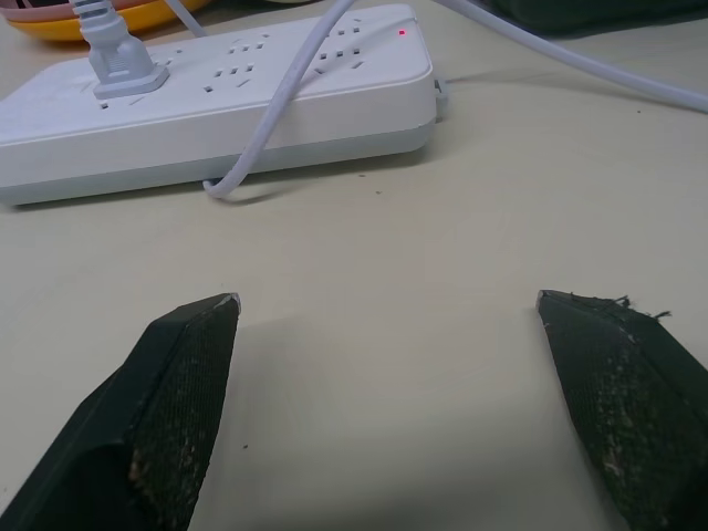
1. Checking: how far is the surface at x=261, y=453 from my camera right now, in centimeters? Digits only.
9.2
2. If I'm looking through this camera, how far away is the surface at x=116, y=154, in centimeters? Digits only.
16.4
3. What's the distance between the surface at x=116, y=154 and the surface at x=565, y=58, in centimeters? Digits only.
18.2
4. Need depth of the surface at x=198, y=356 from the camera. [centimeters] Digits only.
7.7
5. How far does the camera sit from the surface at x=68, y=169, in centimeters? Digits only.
16.8
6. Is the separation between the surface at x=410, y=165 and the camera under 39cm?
yep
